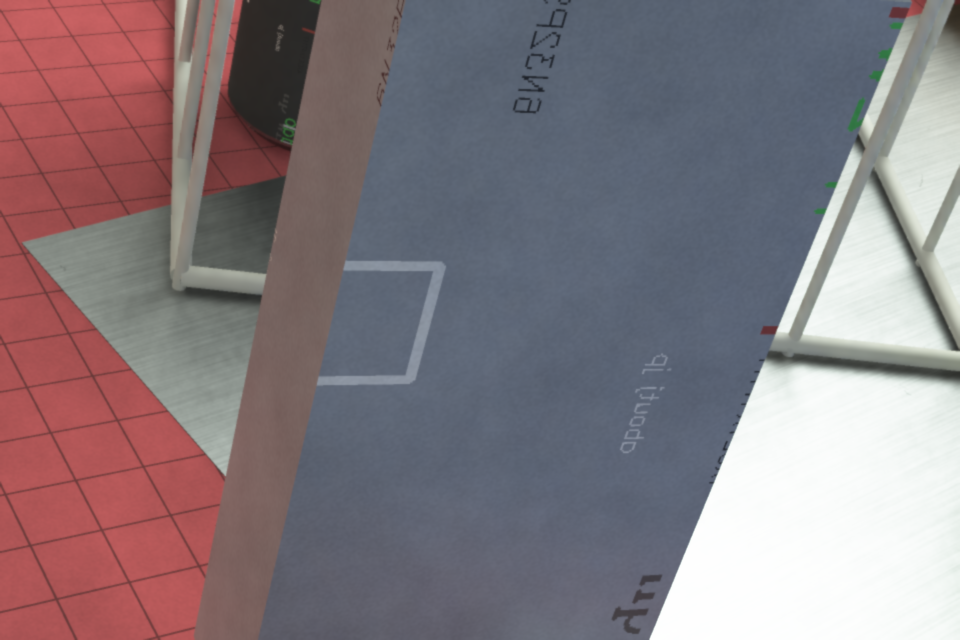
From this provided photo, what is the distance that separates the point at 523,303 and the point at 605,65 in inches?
1.81

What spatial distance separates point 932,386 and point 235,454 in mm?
239

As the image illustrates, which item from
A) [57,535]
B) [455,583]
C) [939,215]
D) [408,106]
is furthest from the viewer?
[939,215]

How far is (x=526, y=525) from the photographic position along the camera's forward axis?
354 mm

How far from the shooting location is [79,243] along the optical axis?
0.500 m

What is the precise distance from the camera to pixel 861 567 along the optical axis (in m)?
0.470

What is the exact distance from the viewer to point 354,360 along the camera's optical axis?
0.316 meters

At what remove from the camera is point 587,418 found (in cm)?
34.0

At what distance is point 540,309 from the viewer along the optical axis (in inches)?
12.59

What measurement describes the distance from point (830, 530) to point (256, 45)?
8.06 inches

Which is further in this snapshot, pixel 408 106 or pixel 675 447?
pixel 675 447

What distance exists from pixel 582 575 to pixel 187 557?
100 millimetres

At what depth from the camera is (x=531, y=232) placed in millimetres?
308

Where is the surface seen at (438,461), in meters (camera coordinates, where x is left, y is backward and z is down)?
(0.007, -0.336, 0.024)

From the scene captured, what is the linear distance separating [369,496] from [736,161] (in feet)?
0.283

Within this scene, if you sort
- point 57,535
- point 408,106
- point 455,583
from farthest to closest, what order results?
1. point 57,535
2. point 455,583
3. point 408,106

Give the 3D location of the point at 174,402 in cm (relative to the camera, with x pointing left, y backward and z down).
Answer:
(7.2, -46.1, 2.0)

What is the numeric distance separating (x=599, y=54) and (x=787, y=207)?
0.050m

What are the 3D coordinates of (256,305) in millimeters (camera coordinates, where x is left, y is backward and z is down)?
(57, -496, -4)

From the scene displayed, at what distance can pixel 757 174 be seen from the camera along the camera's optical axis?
31.4 centimetres

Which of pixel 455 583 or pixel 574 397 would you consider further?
pixel 455 583

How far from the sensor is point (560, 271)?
31.5 cm
